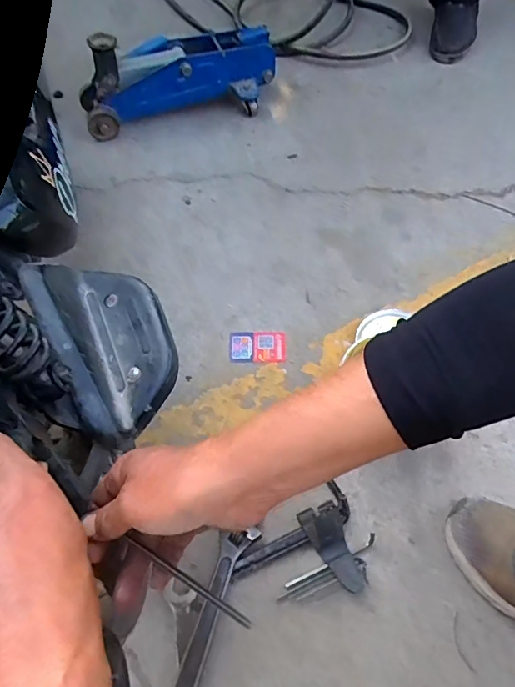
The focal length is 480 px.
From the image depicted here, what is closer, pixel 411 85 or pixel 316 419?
pixel 316 419

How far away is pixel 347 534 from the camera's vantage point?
59.1cm

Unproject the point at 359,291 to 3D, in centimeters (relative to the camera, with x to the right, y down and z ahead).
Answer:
(16.6, -8.5, 78.8)

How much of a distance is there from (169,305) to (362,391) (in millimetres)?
547

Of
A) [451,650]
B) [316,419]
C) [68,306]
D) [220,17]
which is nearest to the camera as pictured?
[316,419]

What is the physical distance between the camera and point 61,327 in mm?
416

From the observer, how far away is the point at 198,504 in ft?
0.906

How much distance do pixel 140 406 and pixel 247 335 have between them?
340 mm

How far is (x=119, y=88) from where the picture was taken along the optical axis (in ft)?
3.016

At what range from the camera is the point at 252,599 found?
55.6cm

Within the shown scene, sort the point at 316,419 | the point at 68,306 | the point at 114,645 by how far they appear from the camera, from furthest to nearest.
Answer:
1. the point at 68,306
2. the point at 114,645
3. the point at 316,419

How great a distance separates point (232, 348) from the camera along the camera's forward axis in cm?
73.5

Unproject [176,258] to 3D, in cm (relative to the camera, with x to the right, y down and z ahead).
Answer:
(-13.9, -14.6, 82.9)

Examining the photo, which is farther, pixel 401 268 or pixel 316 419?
pixel 401 268

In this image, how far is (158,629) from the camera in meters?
0.538

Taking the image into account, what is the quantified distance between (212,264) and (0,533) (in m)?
0.638

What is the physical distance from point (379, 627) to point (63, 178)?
2.053 feet

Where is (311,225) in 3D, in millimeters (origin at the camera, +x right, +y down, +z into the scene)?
(95, -209, 858)

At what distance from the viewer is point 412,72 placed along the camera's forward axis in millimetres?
1060

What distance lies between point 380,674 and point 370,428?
1.300ft

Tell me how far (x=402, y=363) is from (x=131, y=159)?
84.6 cm

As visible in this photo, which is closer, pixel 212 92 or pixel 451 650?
pixel 451 650

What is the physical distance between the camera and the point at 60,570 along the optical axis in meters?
0.222
